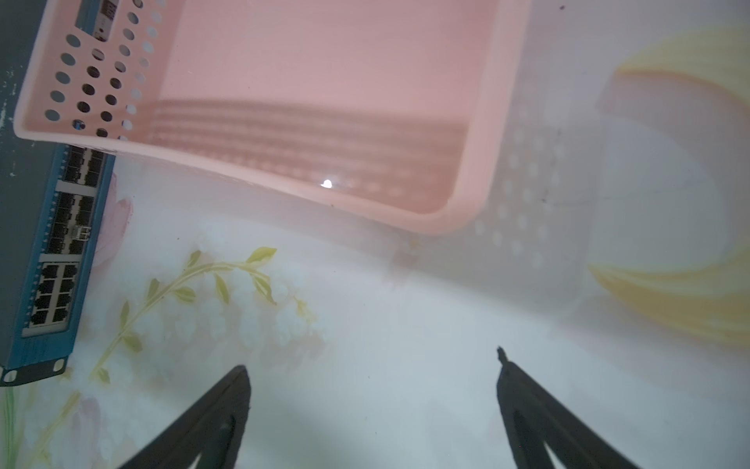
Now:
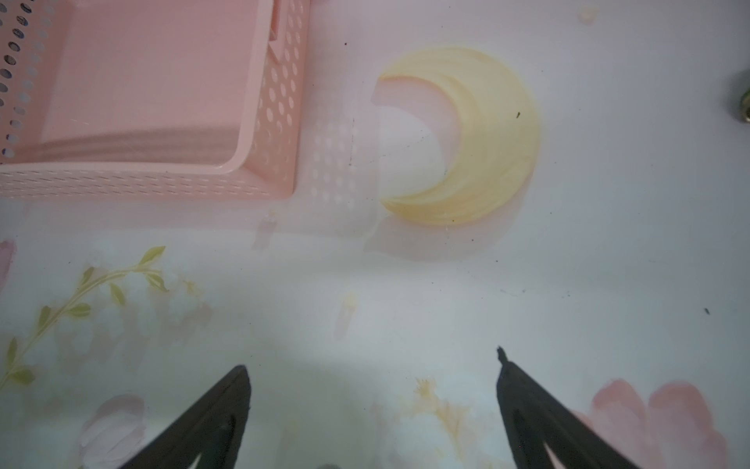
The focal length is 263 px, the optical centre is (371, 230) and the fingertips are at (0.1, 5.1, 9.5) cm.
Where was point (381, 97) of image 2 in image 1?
[615, 101]
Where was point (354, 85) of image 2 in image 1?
[569, 76]
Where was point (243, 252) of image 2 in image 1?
[369, 284]
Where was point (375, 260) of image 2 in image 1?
[568, 354]
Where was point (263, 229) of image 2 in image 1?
[399, 262]
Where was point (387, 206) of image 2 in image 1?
[601, 279]
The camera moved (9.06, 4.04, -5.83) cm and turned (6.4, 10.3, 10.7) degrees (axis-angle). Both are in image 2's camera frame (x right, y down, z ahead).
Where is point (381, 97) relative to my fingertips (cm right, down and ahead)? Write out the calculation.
In image 1: (615, 101)
Lens distortion: small
Corrected for the turn = (615, 101) rotated by (-6.4, -10.3, -10.7) degrees = (510, 117)
Shift in x = 510 - 381 = 129 px
Pixels from centre = 510 - 371 = 139 px
Depth = (focal length × move right - pixels from centre × move ahead) / shift = (263 × 9.06 - 139 × (-5.83)) / 129 = (2382.78 - (-810.37)) / 129 = 3193.15 / 129 = 24.8 cm
Right of the camera ≈ 0.9 cm
Down from the camera ≈ -11.6 cm
Offset = (right, down, depth) - fingertips = (0.9, -11.6, 24.8) - (0.1, 5.1, 9.5) = (0.8, -16.7, 15.3) cm
Would closing now pinch that exact spot? no
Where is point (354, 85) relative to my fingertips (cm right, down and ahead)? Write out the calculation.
In image 1: (569, 76)
Lens distortion: small
Corrected for the turn = (569, 76) rotated by (-6.4, -10.3, -10.7) degrees = (471, 101)
Shift in x = 471 - 354 = 117 px
Pixels from centre = 471 - 371 = 100 px
Depth = (focal length × move right - pixels from centre × move ahead) / shift = (263 × 9.06 - 100 × (-5.83)) / 117 = (2382.78 - (-583)) / 117 = 2965.78 / 117 = 25.3 cm
Right of the camera ≈ -1.6 cm
Down from the camera ≈ -13.1 cm
Offset = (right, down, depth) - fingertips = (-1.6, -13.1, 25.3) - (0.1, 5.1, 9.5) = (-1.7, -18.2, 15.8) cm
Would closing now pinch that exact spot? no
